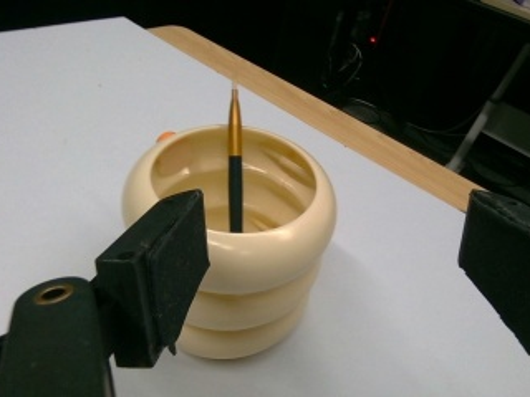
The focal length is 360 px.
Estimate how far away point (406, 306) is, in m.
0.257
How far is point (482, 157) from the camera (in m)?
1.974
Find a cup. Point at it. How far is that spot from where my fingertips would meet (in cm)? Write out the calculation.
Where the fingertips would meet: pixel (330, 219), depth ≈ 11.2 cm
Cup: pixel (247, 306), depth ≈ 16.8 cm
Forward = object depth - fingertip depth = 16.8 - 11.2 = 5.6 cm
Right of the fingertips ≈ -3.4 cm
Down from the fingertips ≈ 4.4 cm
Straight-line distance = sqrt(forward^2 + right^2 + down^2) = sqrt(5.6^2 + (-3.4)^2 + 4.4^2) = 7.9 cm
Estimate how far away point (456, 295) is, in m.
0.274
